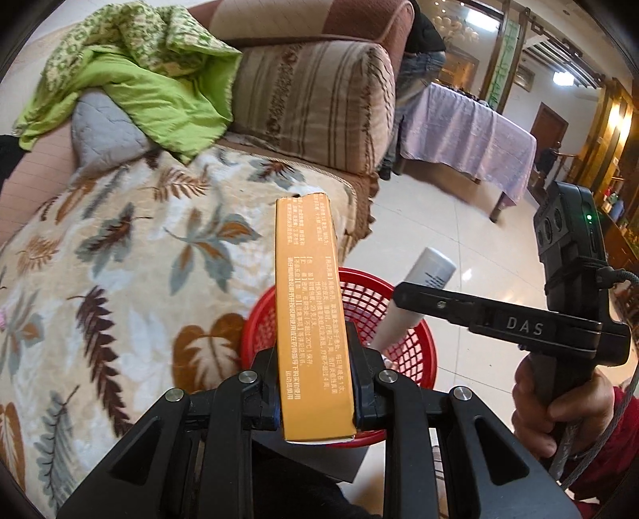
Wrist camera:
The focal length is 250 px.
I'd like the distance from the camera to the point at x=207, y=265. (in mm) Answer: about 288 mm
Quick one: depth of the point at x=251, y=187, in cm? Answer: about 42.8 cm
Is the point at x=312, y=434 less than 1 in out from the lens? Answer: no
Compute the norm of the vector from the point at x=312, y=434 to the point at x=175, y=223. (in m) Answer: about 0.364 m
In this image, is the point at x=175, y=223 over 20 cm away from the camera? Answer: yes
